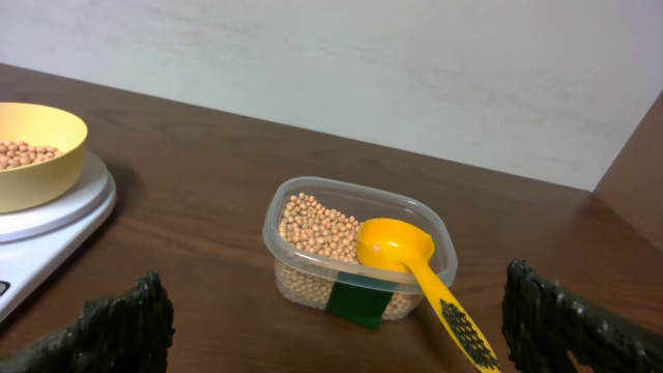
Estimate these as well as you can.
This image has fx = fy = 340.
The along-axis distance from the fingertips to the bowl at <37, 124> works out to nine inches.
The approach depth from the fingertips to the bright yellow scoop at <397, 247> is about seven inches.
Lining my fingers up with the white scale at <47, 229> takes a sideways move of nine inches left.
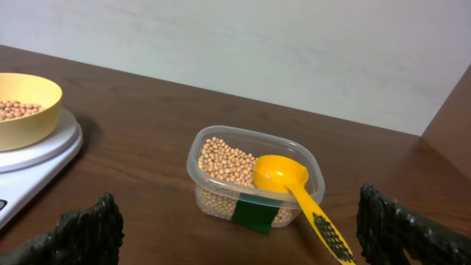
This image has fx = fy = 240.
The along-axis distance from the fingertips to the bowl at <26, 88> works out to nine inches.
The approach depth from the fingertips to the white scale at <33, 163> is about six inches.
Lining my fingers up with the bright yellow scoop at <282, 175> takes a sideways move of two inches right.
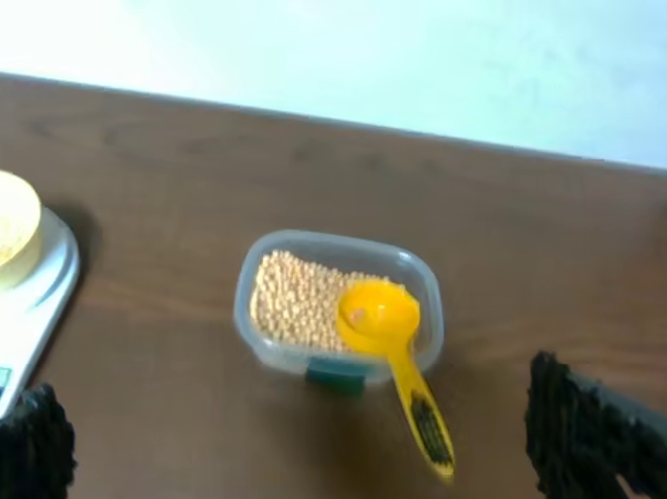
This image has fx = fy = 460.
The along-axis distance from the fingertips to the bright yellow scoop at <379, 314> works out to nine inches.
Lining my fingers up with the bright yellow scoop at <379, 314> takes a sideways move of three inches right.
